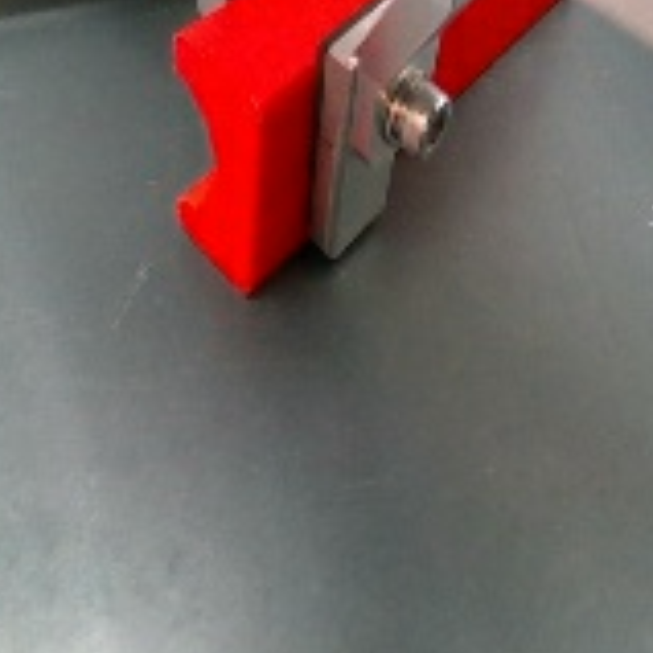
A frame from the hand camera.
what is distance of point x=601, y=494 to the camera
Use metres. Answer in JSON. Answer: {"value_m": 0.124}
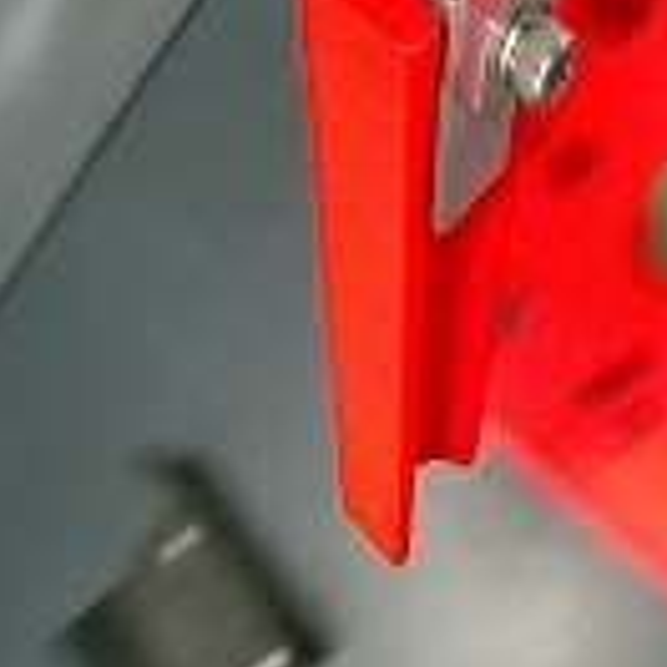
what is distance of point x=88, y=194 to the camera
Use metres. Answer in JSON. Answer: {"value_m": 0.541}
